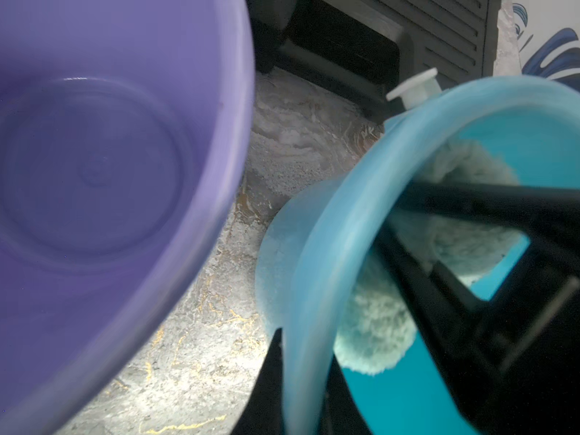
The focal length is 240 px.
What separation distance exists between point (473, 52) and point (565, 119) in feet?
0.740

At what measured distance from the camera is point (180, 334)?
22.3 centimetres

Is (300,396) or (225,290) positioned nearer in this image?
(300,396)

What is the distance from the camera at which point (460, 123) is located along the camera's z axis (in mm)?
63

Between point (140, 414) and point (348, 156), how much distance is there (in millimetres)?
295

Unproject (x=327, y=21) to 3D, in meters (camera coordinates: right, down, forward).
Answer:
(0.035, -0.170, 0.215)

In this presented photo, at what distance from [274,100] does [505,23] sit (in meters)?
0.451

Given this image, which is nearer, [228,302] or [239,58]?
[239,58]

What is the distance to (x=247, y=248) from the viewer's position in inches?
9.52

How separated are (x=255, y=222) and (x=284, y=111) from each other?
0.372 feet

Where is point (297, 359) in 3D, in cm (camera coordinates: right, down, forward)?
(0.2, 3.2, 6.1)

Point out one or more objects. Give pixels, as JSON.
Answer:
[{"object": "cloth", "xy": [371, 335]}]

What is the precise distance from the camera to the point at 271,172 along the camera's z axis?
0.820 ft

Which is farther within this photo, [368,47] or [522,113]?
[368,47]

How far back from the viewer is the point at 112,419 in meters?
0.209

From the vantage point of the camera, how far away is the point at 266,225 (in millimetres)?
248

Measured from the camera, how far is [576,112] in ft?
0.248

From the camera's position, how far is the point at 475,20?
238mm
